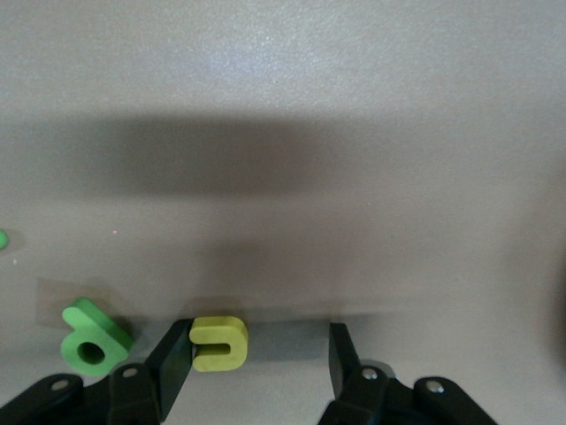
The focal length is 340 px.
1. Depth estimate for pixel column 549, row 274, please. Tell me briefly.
15.2 centimeters.
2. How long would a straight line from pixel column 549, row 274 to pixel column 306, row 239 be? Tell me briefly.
roughly 11.2 centimeters
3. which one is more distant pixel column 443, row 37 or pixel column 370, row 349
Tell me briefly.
I think pixel column 370, row 349.
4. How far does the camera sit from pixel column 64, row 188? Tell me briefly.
I'd estimate 13.1 centimeters.
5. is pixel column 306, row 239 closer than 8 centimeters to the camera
no
